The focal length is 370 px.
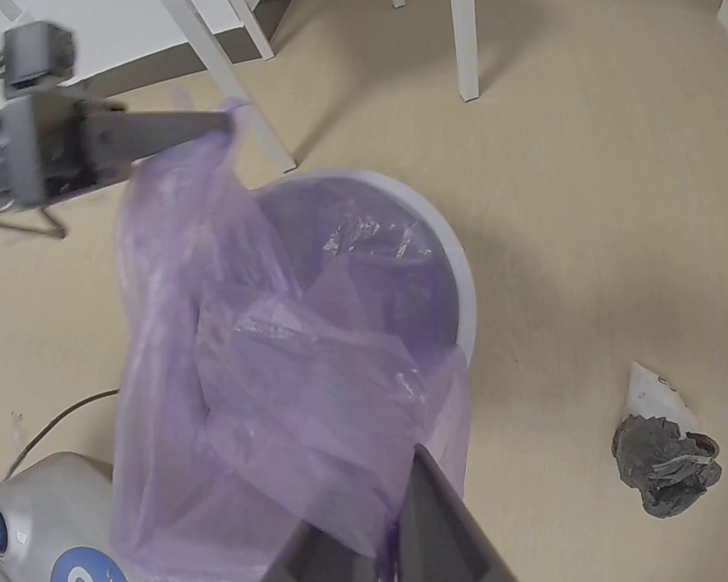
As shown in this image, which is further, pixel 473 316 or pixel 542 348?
pixel 542 348

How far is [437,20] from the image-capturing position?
0.654 meters

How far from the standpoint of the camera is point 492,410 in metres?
0.411

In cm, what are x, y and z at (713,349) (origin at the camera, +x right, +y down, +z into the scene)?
(42.8, 8.4, 34.8)

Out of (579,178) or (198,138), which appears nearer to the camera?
(198,138)

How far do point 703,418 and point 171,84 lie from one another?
125.3 cm

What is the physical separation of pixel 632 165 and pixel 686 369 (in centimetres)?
29.7

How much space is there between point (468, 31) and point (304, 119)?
0.336 metres

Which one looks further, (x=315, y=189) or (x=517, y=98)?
(x=517, y=98)

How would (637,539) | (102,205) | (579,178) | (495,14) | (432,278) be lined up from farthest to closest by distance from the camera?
1. (102,205)
2. (495,14)
3. (579,178)
4. (637,539)
5. (432,278)

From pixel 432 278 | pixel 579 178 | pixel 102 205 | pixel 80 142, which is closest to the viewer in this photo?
pixel 80 142

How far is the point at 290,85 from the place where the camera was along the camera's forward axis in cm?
69.4

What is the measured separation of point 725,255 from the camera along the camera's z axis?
0.371 metres

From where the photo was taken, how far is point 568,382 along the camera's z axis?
395 millimetres

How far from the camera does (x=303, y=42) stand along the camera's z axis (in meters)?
0.742

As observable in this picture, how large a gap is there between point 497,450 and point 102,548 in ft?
1.281

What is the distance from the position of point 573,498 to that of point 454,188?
0.428m

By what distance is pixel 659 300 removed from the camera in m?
0.388

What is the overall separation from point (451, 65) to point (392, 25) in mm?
203

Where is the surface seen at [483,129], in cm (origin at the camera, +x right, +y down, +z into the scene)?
(18.8, -25.3, 53.5)

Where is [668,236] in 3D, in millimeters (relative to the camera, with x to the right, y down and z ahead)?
(410, -65, 405)

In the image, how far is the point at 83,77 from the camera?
84.7 centimetres

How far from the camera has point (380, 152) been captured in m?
0.573
